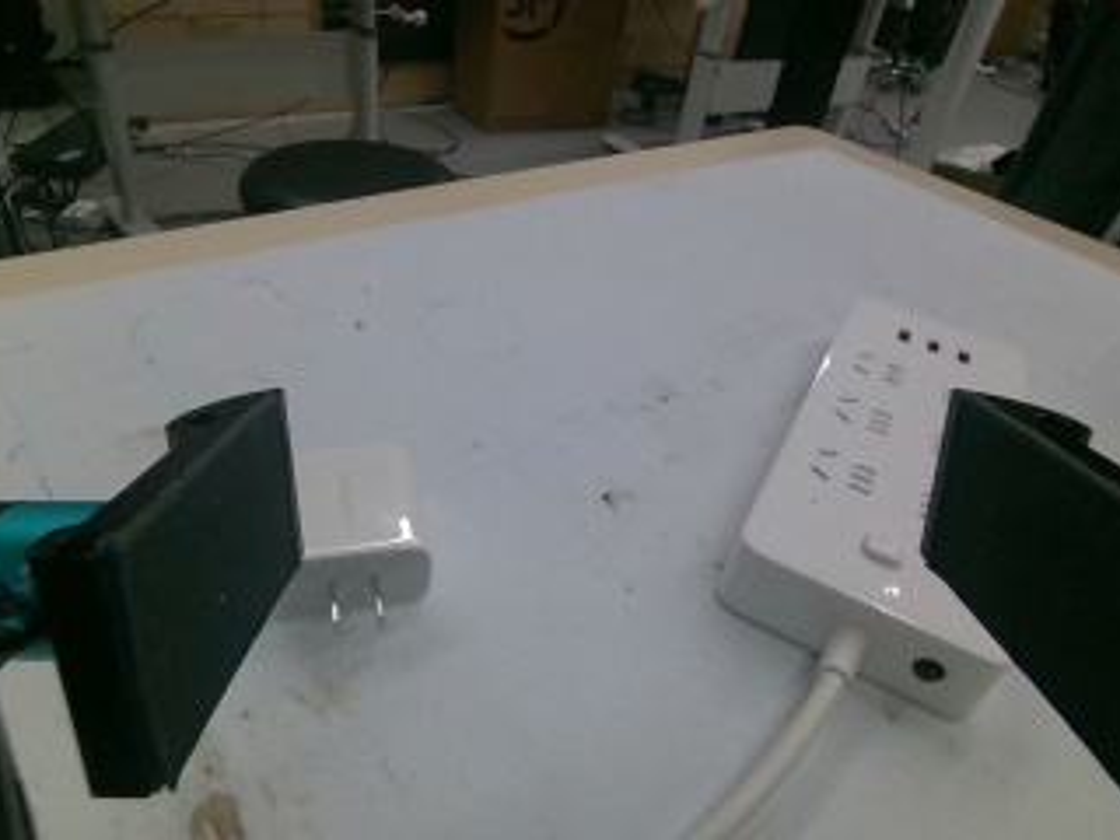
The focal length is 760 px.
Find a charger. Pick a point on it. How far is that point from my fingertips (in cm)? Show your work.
Where the fingertips would meet: pixel (607, 470), depth ≈ 11.4 cm
Charger: pixel (365, 568), depth ≈ 22.6 cm
Ahead = object depth − fingertip depth = 22.6 − 11.4 = 11.2 cm
Right of the fingertips ≈ -6.2 cm
Down from the fingertips ≈ 3.7 cm
Total distance = √(ahead² + right² + down²) = √(11.2² + (-6.2)² + 3.7²) = 13.3 cm
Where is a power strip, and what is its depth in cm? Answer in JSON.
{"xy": [824, 572], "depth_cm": 23.7}
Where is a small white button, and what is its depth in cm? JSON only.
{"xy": [880, 547], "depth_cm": 24.6}
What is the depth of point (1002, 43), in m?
3.56
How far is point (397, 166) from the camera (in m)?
1.11
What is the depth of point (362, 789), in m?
0.20
